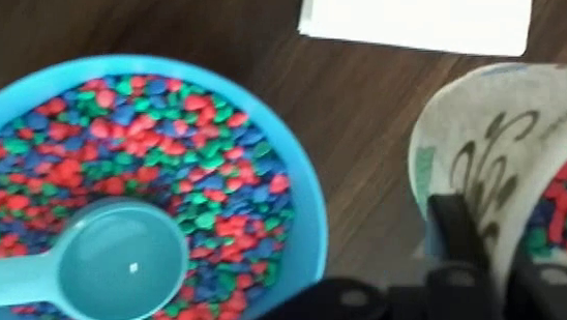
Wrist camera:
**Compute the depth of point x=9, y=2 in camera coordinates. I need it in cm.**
36.9 centimetres

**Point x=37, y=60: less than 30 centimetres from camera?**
Nope

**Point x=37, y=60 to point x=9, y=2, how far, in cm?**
3.0 centimetres

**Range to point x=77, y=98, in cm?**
34.3 centimetres

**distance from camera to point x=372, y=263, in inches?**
17.3 inches

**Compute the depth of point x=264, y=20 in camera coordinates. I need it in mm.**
385 millimetres

